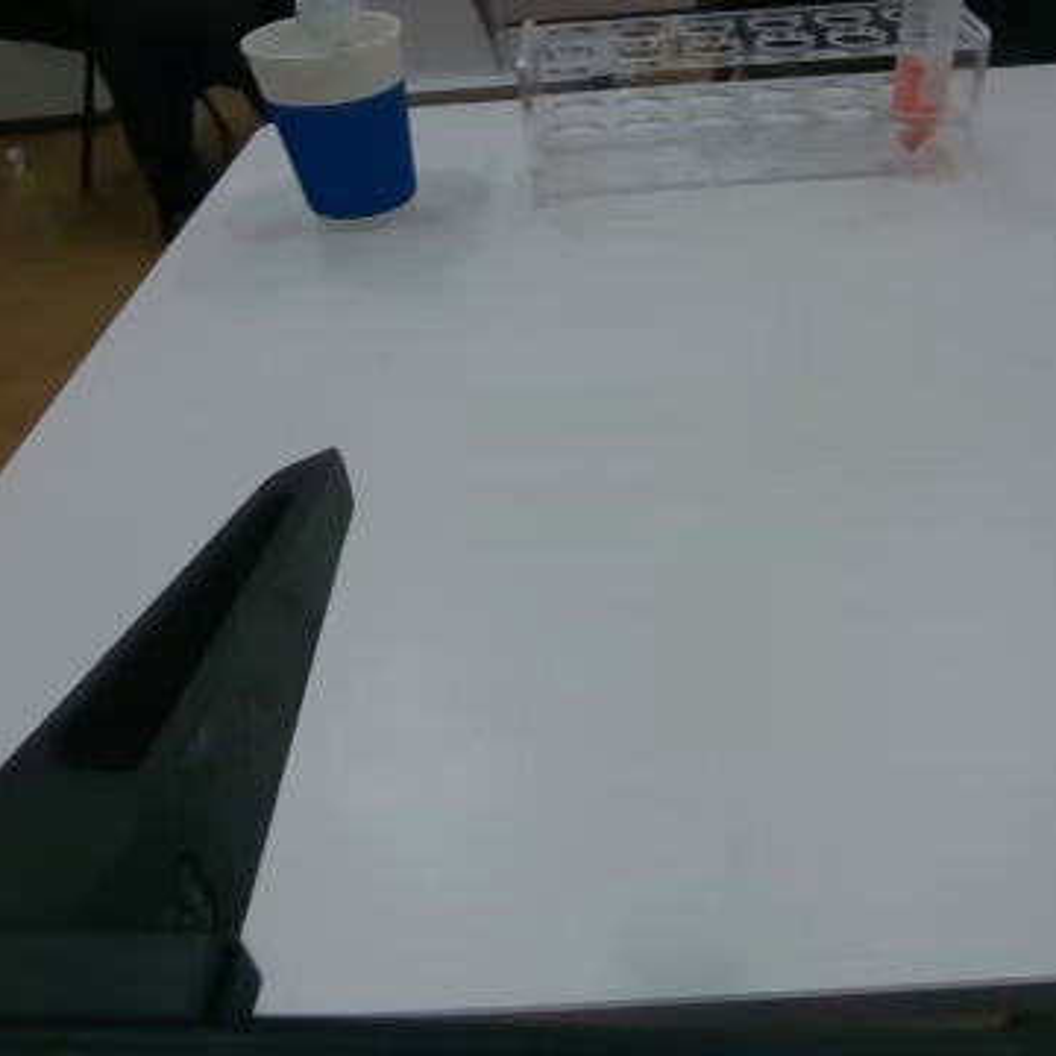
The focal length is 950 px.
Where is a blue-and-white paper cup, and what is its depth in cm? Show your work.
Location: (332, 86)
Edges: (276, 124), (407, 110)
Apparent size = √((407 - 276)² + (124 - 110)²) = 132 px
Real size ≈ 6.4 cm
Depth = focal length · real size / apparent size = 950 · 6.4 / 132 = 46.1 cm
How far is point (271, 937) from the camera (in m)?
0.225
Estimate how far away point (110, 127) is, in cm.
278.3
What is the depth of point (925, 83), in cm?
49.3
